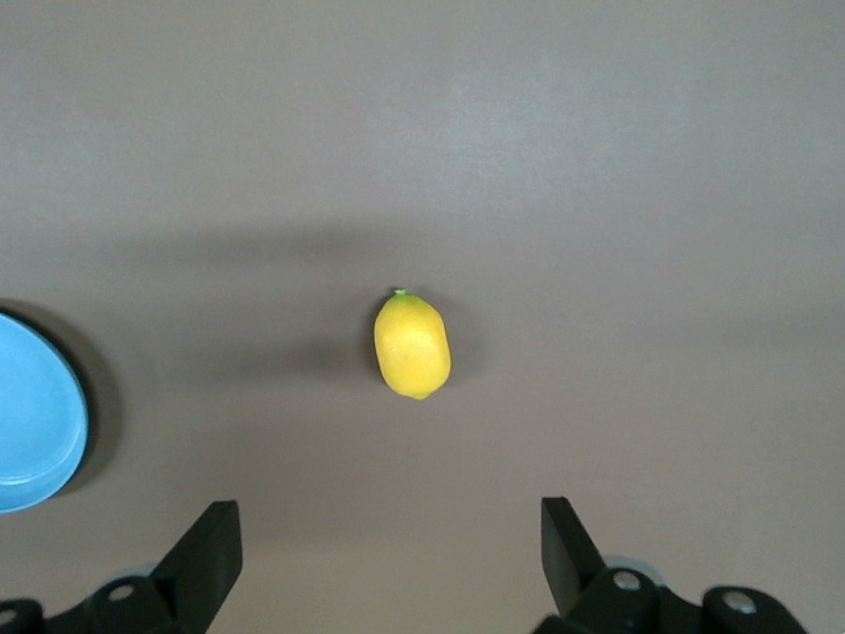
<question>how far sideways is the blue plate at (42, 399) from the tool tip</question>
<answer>From here, 33.3 centimeters left.</answer>
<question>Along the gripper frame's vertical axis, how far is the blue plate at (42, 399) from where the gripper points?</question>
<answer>Move the gripper 4.7 centimeters down.</answer>
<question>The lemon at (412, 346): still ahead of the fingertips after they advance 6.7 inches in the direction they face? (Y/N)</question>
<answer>Y.</answer>
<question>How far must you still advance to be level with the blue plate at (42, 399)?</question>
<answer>Around 29.4 centimeters to go.</answer>
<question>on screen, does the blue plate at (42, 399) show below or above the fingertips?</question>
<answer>In the frame, the blue plate at (42, 399) is above the fingertips.</answer>
